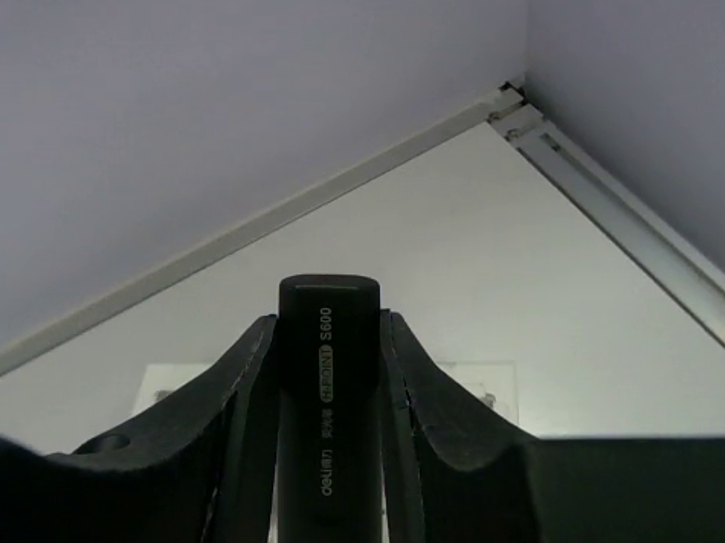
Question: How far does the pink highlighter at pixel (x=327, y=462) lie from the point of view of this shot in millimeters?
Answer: about 136 millimeters

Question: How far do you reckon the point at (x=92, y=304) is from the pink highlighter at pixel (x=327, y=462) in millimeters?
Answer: about 448 millimeters

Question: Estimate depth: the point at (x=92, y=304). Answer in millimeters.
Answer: about 522 millimeters

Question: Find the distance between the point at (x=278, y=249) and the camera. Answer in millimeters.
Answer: about 508 millimeters

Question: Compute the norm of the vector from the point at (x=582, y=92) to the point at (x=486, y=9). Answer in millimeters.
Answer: about 111 millimeters

